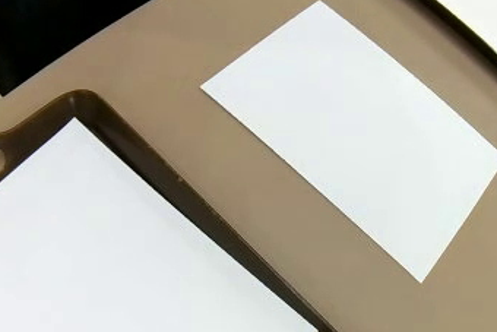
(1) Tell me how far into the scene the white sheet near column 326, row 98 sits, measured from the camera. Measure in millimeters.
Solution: The depth is 553 millimeters.
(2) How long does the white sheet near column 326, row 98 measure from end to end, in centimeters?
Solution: close to 29 centimeters
